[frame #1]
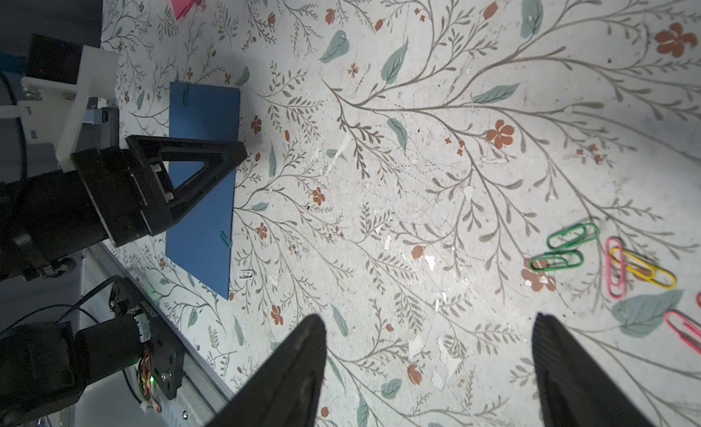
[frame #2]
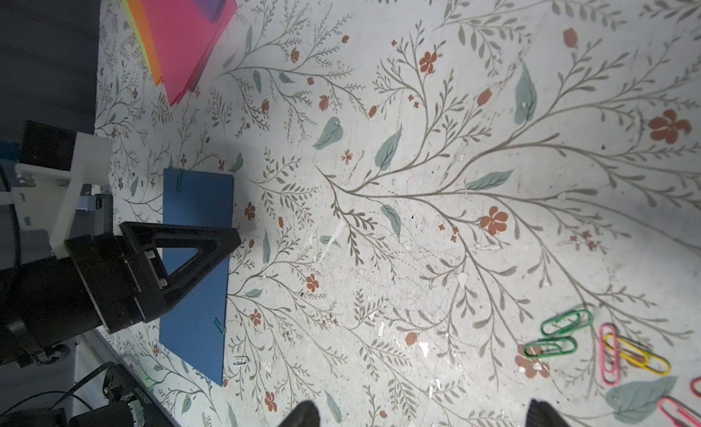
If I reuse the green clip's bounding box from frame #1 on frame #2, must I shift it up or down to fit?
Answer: down
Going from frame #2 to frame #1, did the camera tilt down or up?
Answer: down
